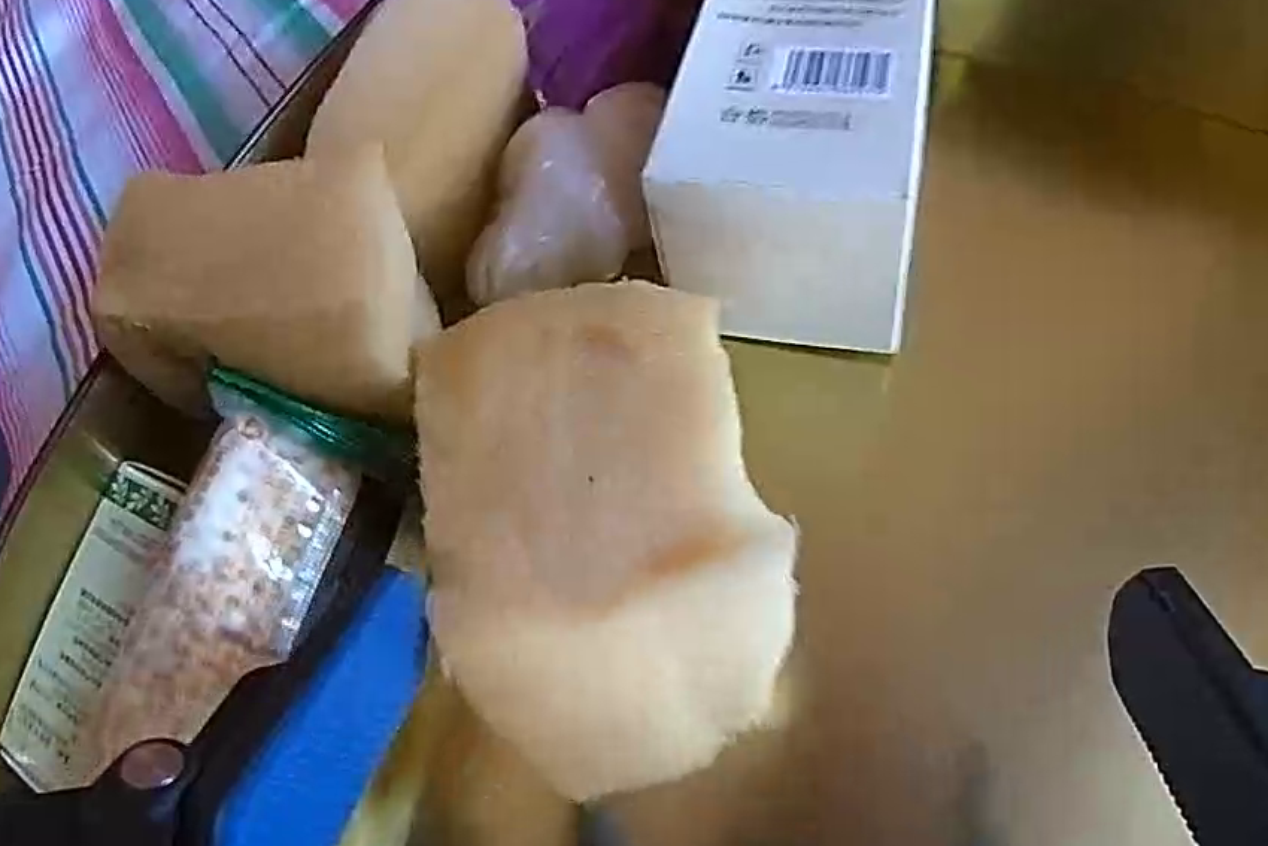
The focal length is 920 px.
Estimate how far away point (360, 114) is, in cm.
17.3
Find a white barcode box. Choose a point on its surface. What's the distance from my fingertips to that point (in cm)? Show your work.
Where the fingertips would meet: pixel (773, 567), depth ≈ 12.9 cm
White barcode box: pixel (783, 169), depth ≈ 16.4 cm
Ahead = object depth − fingertip depth = 16.4 − 12.9 = 3.5 cm
Right of the fingertips ≈ 0.2 cm
Down from the fingertips ≈ -6.3 cm
Distance = √(ahead² + right² + down²) = √(3.5² + 0.2² + (-6.3)²) = 7.2 cm
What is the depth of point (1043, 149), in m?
0.231
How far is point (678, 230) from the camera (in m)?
0.175
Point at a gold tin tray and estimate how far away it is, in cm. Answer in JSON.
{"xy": [1231, 330], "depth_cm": 19.9}
